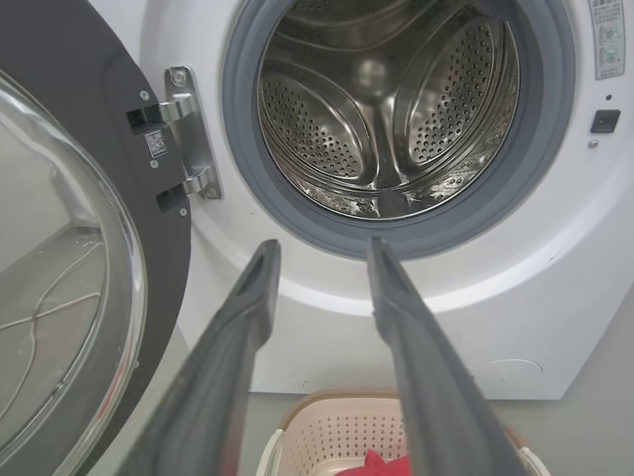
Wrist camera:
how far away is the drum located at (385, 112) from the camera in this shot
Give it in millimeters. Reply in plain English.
From the lens, the drum located at (385, 112) is about 679mm away.
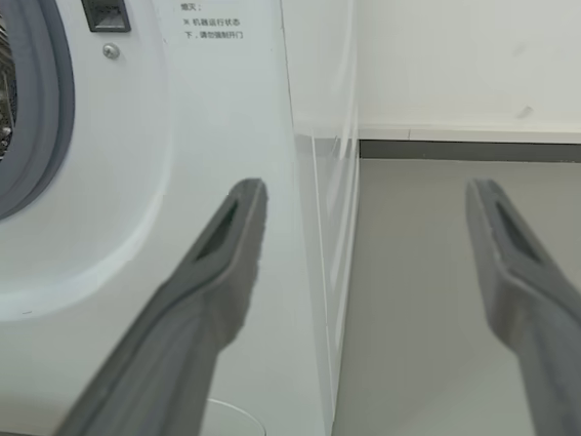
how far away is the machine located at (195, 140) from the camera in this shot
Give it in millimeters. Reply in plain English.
From the lens, the machine located at (195, 140) is about 301mm away.
